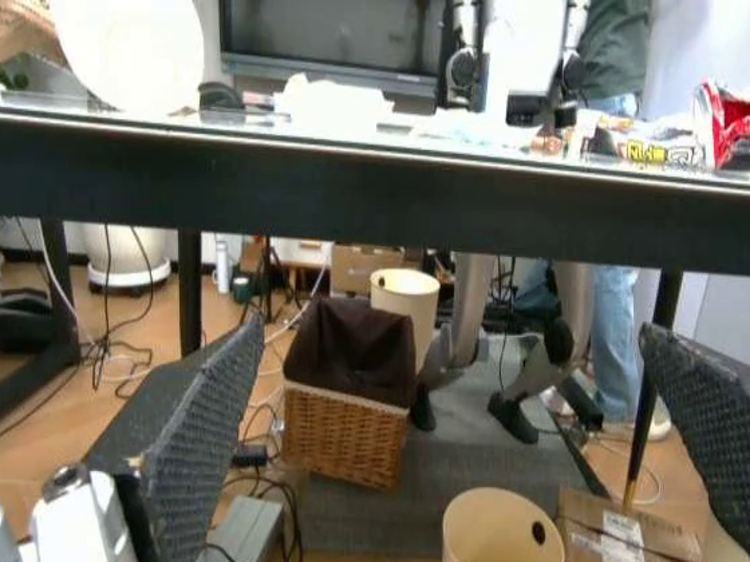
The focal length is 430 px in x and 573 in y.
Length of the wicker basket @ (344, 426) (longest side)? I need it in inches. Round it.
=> I'd put the wicker basket @ (344, 426) at 12 inches.
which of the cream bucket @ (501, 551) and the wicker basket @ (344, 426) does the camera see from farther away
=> My answer is the wicker basket.
